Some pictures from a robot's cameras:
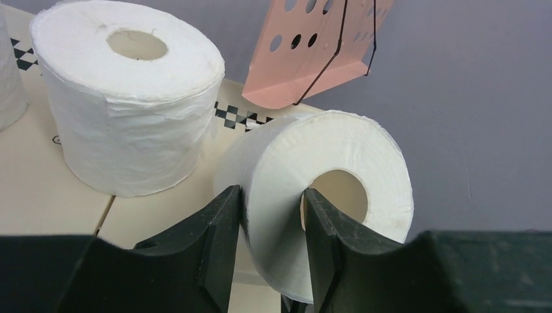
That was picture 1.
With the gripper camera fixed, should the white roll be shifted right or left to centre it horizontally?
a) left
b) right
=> b
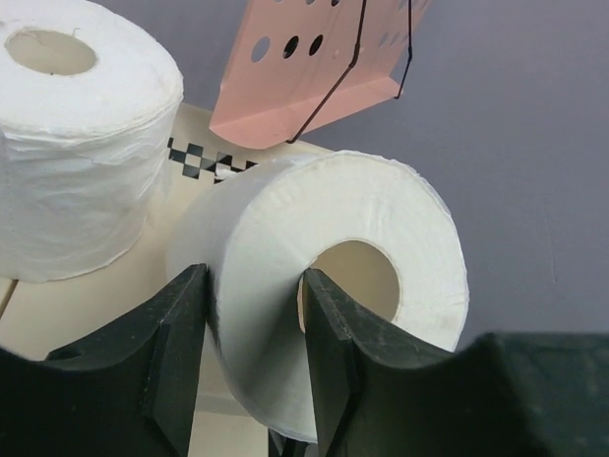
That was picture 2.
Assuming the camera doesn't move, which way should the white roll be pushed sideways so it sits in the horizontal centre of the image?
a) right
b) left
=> a
